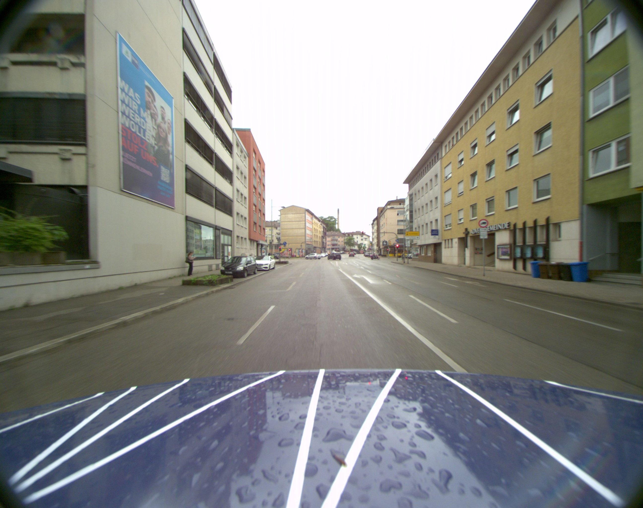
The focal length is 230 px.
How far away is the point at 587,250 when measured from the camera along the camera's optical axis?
36.1 ft

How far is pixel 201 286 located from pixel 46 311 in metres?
4.96

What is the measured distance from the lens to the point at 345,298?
8.25 metres

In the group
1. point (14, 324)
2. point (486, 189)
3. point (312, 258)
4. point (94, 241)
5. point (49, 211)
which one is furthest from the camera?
point (312, 258)

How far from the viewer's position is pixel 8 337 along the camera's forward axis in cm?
458

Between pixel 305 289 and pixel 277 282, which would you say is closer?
pixel 305 289

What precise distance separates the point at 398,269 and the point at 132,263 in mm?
21622

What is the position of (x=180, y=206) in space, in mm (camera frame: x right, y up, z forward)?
(-9162, 3259, 14576)

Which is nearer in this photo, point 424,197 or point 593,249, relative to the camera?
point 593,249

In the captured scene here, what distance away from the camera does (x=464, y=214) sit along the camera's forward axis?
75.5 feet

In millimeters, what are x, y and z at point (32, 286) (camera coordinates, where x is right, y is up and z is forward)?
(-8523, -875, 6641)

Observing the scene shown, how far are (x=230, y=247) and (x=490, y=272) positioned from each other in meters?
24.0

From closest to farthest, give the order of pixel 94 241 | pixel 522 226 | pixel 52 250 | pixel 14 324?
pixel 14 324, pixel 52 250, pixel 94 241, pixel 522 226

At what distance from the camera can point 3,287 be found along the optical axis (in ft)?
19.7

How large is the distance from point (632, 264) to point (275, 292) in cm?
1685

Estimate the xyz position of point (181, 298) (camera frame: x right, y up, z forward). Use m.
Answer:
(-5.32, -1.59, 8.52)

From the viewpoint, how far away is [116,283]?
31.4 feet

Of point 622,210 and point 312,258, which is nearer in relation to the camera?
point 622,210

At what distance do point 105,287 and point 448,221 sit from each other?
2999cm

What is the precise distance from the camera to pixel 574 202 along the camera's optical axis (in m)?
11.5

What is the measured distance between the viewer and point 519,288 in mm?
10722

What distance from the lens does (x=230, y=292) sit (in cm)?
1072

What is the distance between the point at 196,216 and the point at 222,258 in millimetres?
6429
